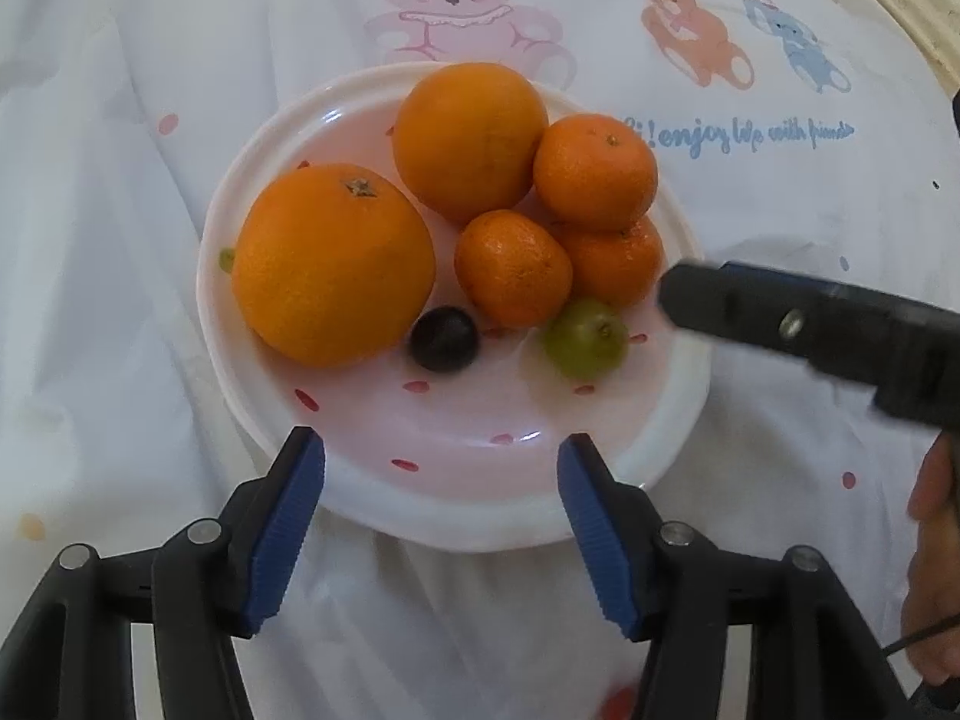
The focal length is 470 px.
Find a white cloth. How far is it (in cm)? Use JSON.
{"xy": [114, 2], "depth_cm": 17.3}
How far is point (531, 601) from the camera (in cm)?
14.7
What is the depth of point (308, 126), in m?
0.171
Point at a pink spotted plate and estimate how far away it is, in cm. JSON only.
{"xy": [434, 459], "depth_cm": 15.3}
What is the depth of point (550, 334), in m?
0.166
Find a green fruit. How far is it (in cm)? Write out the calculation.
Location: (587, 338)
Endpoints: (557, 367), (616, 314)
Span in pixels = √((616 − 557)² + (367 − 314)²) = 79 px
Actual span ≈ 2.9 cm
Distance from the camera = focal length × actual span ÷ span in pixels = 470 × 2.9 ÷ 79 = 17.3 cm
